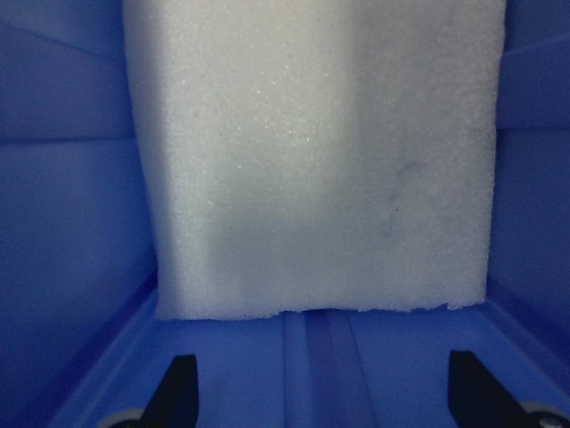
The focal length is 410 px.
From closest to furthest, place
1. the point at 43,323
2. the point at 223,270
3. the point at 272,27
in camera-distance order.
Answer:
the point at 43,323
the point at 272,27
the point at 223,270

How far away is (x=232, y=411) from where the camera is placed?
0.151 m

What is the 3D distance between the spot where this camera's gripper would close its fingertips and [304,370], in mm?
13

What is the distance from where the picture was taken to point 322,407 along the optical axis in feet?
0.497

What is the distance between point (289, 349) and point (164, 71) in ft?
0.443

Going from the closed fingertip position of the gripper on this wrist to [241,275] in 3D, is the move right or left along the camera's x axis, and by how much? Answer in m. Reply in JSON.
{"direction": "left", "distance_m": 0.035}

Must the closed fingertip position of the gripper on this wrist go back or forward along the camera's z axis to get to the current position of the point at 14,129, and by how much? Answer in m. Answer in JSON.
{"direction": "back", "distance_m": 0.037}

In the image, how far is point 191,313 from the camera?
204 millimetres

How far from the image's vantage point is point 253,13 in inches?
7.04

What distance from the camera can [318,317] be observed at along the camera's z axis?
0.205 meters

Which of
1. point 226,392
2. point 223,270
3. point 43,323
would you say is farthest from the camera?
point 223,270

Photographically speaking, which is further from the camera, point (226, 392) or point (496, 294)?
point (496, 294)

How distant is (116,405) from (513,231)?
0.583 feet

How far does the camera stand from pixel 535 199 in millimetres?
167

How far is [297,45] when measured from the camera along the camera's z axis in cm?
18.1

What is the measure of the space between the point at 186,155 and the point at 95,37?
0.193 feet

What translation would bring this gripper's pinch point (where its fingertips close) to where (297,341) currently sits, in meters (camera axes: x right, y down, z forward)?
(-0.008, 0.000, 0.028)

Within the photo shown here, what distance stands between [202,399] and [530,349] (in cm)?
13.5

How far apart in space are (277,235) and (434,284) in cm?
8.1

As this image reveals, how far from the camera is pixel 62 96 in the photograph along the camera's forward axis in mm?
146

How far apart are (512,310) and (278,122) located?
5.39 inches

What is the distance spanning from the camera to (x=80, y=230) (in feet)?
0.523

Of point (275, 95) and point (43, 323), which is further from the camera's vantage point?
point (275, 95)

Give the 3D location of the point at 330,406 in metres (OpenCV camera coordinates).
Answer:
(0.016, 0.070, 0.152)

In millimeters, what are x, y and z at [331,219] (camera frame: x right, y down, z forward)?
(21, 2, 197)

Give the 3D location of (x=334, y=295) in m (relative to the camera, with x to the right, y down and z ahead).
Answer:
(0.023, 0.040, 0.204)

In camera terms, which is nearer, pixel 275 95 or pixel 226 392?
pixel 226 392
